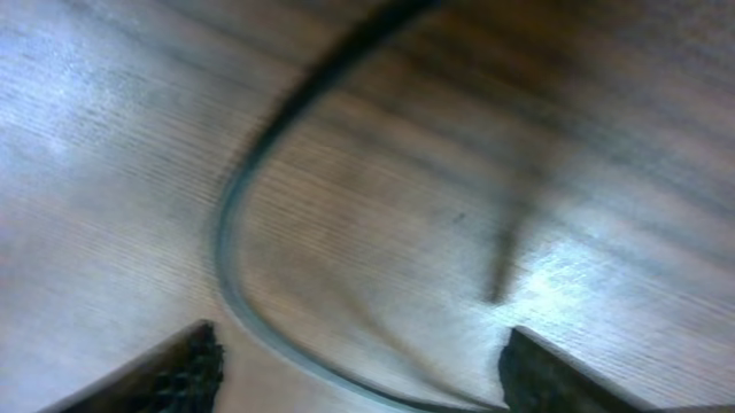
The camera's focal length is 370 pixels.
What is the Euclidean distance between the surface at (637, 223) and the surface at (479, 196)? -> 1.4 in
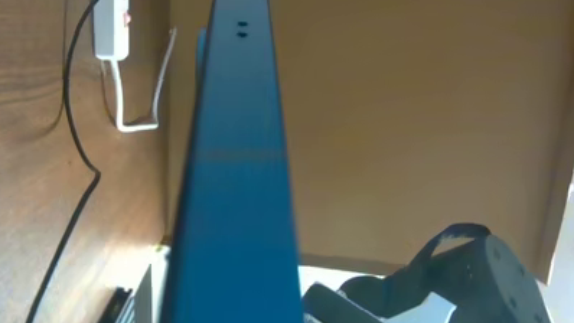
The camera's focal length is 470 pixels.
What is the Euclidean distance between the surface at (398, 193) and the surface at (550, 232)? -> 12.1 in
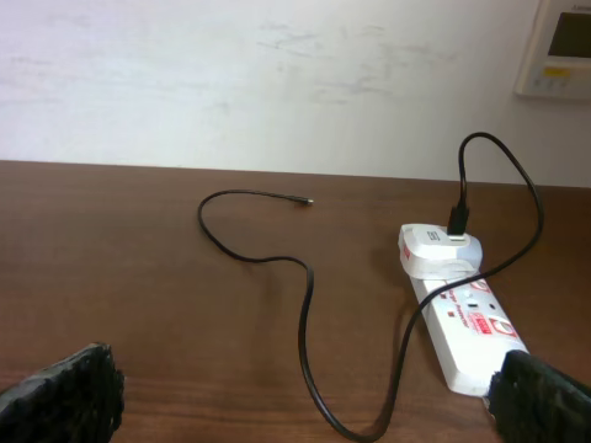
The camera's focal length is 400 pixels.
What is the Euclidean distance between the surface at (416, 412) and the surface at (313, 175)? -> 16.1 in
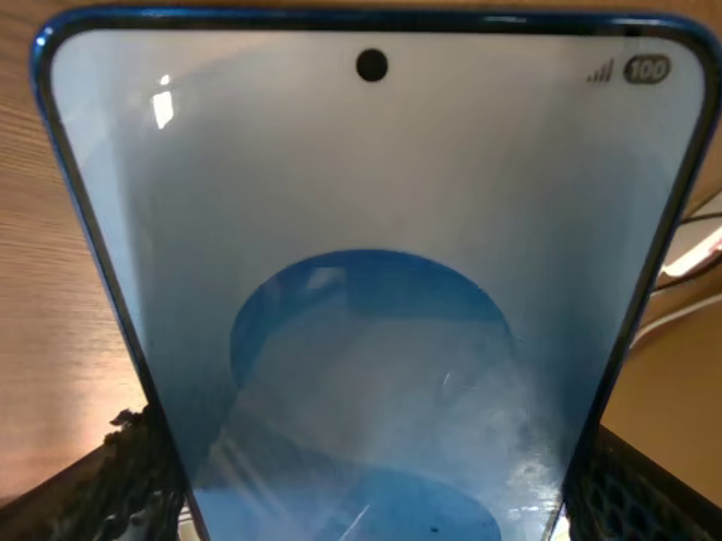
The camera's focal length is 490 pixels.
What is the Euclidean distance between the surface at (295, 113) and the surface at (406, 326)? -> 1.4 in
